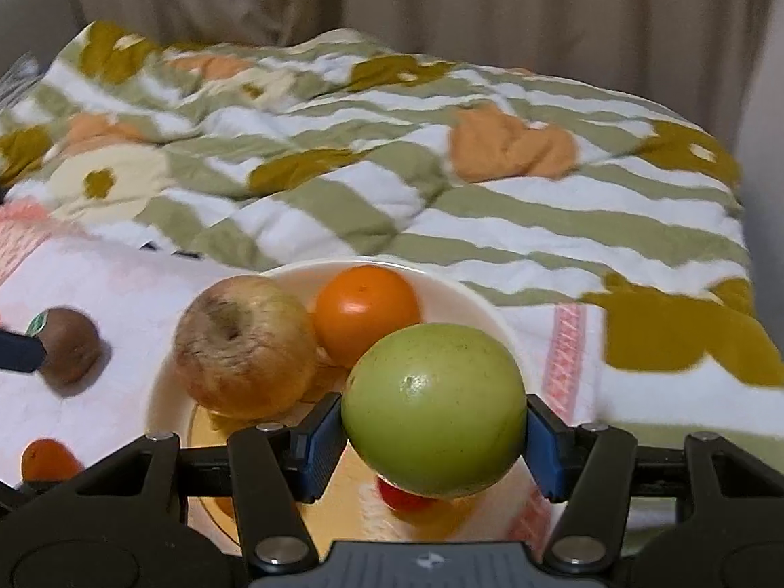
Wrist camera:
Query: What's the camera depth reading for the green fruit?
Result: ~0.114 m
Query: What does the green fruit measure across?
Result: ~0.047 m
